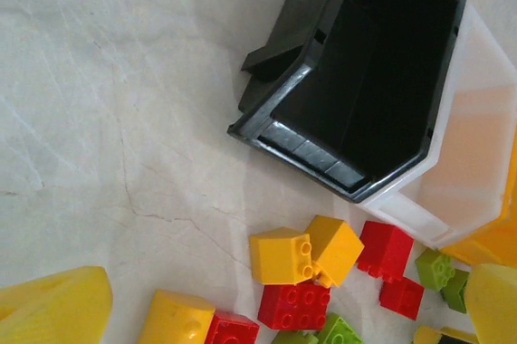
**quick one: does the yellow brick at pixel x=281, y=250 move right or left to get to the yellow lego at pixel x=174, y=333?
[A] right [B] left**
[B] left

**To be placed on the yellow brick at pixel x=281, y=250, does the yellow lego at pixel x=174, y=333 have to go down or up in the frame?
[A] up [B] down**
[A] up

